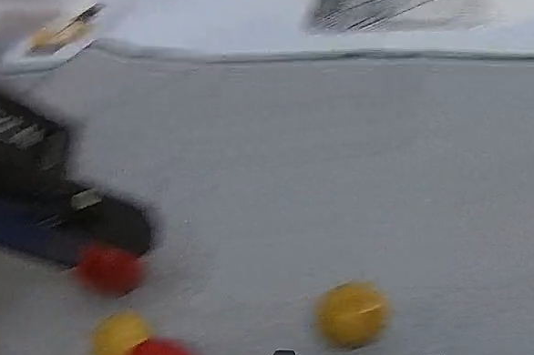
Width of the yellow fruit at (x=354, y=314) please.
About 3.1 centimeters.

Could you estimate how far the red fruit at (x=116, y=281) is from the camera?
About 30.5 centimeters.

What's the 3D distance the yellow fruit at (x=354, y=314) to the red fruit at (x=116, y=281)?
About 11.5 centimeters.

